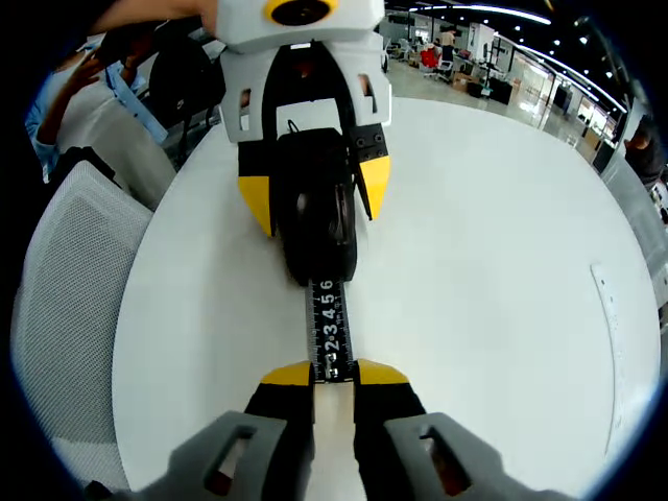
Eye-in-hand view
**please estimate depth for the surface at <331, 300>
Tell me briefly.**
13.4 cm, roughly.

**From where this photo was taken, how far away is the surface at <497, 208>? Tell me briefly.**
Roughly 19.0 cm from the viewpoint.

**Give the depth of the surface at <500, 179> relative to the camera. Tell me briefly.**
Looks like 21.8 cm.

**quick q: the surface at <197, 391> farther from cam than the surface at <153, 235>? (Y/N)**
N

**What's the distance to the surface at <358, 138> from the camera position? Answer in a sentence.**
The camera is 12.3 cm from the surface at <358, 138>.

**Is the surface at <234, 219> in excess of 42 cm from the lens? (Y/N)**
N

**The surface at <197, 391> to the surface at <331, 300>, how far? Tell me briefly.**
Close to 12.3 cm.

